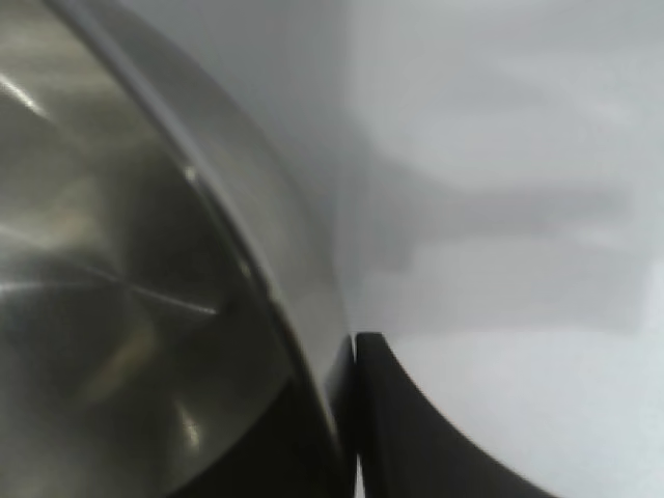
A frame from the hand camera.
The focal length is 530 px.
In three-dimensional space, how far apart are the spot at 437,321 and the spot at 468,383? approx. 1.7 centimeters
Depth of the spot at 323,110 from the viewer? approx. 12.5 centimeters
i need the depth for the spot at 468,383 approx. 12.8 centimeters
Please tell me the depth of the spot at 574,364 as seen from the camera. approx. 12.2 centimeters
